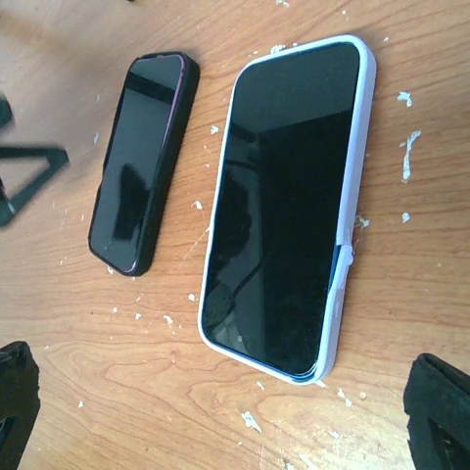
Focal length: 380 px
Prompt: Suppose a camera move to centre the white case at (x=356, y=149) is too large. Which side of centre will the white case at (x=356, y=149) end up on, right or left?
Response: left

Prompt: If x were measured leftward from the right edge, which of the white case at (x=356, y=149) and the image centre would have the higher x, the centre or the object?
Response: the centre

